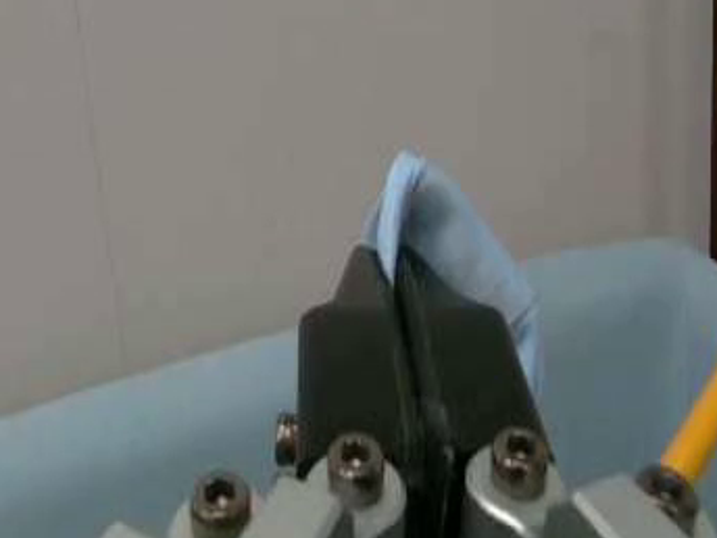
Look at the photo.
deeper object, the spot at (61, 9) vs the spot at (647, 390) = The spot at (647, 390).
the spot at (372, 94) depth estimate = 79 cm.
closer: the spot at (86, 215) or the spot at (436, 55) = The spot at (86, 215).
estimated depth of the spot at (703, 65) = 95 cm.
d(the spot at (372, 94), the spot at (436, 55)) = 9 cm.
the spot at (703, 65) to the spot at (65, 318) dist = 86 cm.
